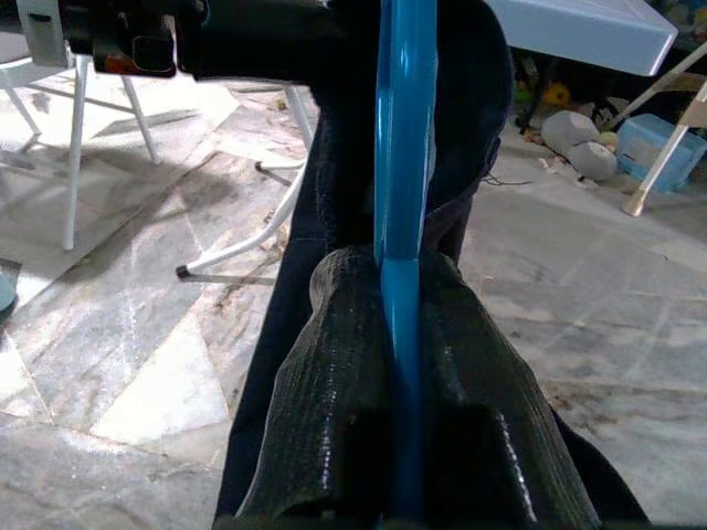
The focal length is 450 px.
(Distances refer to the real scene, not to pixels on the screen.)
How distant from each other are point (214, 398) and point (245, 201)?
0.630 meters

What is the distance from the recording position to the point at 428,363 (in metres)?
0.063

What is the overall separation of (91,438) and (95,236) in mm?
544

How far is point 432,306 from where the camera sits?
0.229 ft

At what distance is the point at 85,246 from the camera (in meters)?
1.122

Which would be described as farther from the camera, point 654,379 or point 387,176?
point 654,379

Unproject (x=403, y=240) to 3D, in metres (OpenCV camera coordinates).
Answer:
(0.008, -0.003, 0.074)

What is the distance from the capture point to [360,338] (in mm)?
64

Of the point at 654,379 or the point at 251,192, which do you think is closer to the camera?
the point at 654,379

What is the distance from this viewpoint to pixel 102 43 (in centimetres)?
17.2

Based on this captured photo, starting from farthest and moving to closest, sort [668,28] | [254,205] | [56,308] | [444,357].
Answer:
[254,205] > [56,308] > [668,28] > [444,357]

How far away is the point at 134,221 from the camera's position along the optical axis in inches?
47.61

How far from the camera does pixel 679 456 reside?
95.5 cm

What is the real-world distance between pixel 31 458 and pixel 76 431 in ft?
0.239

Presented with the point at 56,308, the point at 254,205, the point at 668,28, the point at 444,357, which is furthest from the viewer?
the point at 254,205

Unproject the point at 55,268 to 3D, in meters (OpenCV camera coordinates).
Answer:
(-0.701, 0.020, 1.062)

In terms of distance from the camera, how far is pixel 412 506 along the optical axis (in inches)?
2.44

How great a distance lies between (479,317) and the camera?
0.068 m

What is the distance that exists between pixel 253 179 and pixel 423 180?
4.606ft

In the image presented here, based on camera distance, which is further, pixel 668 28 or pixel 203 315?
pixel 203 315

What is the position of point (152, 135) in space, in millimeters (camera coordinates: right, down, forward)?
(-672, -422, 1516)

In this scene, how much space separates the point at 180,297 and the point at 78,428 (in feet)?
1.098

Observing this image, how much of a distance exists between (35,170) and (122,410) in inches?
33.59
